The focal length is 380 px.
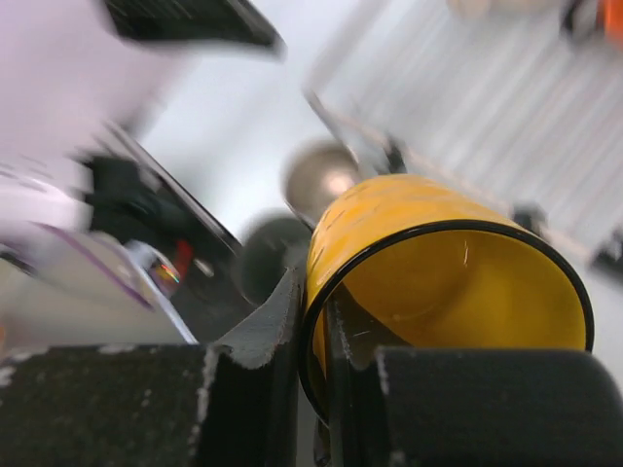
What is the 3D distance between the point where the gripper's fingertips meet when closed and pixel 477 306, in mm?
72

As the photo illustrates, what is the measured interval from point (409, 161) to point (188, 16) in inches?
10.45

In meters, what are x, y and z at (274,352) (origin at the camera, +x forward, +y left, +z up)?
(0.072, 0.008, -0.022)

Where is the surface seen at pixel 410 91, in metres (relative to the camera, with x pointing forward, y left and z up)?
(0.423, -0.105, 0.161)

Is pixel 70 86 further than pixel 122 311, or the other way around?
pixel 70 86

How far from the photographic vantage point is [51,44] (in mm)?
567

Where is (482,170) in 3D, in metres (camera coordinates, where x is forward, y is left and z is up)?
(0.361, -0.159, 0.062)

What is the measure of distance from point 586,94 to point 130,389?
1.385 ft

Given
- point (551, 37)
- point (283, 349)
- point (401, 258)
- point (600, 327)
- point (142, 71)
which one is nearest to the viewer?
point (283, 349)

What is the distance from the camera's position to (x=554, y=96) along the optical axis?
0.35 m

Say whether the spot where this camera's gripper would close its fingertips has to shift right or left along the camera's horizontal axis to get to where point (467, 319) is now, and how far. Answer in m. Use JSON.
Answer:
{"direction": "right", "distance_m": 0.067}

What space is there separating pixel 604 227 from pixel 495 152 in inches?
4.38

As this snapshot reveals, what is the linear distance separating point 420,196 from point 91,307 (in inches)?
23.49

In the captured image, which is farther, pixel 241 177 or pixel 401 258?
pixel 241 177

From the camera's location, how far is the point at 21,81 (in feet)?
1.87

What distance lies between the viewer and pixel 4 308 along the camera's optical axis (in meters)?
0.69

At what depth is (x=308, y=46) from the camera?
519 millimetres

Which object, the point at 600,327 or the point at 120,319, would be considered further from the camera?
the point at 120,319

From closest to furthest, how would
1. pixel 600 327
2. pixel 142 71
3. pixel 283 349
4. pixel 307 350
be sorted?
pixel 283 349, pixel 307 350, pixel 600 327, pixel 142 71

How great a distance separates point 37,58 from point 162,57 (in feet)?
0.63

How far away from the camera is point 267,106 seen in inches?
20.58

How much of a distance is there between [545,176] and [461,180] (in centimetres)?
7.1

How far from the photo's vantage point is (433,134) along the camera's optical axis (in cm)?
39.6

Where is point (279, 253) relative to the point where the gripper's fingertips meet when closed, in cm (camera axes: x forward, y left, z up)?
(25.4, 3.7, -0.1)

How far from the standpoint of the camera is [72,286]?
612 mm

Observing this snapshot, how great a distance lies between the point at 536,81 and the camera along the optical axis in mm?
361

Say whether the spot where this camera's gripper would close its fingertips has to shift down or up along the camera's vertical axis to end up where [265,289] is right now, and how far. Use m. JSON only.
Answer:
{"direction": "down", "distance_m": 0.037}
